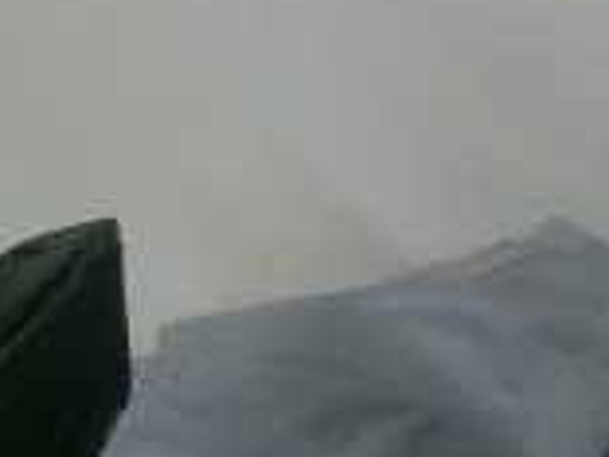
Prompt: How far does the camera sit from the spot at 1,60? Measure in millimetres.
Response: 276

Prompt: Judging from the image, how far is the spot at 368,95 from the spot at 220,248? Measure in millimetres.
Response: 61

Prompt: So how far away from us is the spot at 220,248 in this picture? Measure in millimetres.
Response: 226

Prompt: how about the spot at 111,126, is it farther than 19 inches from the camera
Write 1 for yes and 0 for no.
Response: 0

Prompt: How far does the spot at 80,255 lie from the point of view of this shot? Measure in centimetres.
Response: 8.7

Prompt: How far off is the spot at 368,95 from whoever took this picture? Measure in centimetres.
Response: 24.1

